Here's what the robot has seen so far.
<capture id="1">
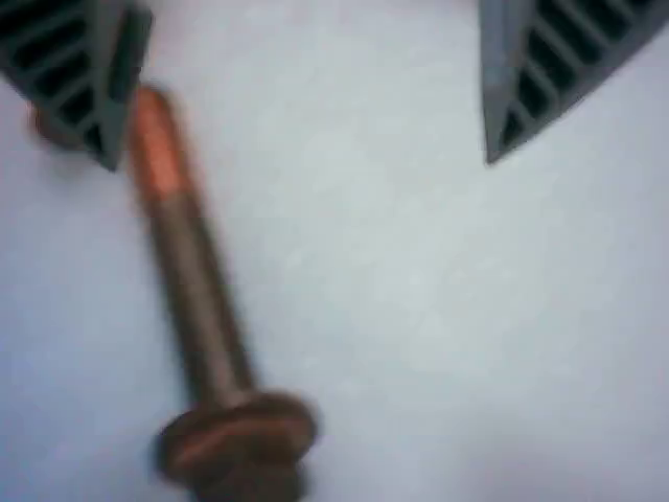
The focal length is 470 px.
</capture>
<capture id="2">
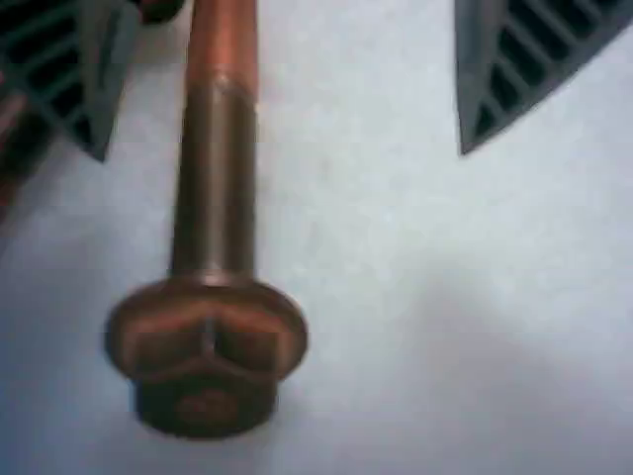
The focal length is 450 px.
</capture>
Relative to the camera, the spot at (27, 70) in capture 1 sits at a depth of 6.5 centimetres.
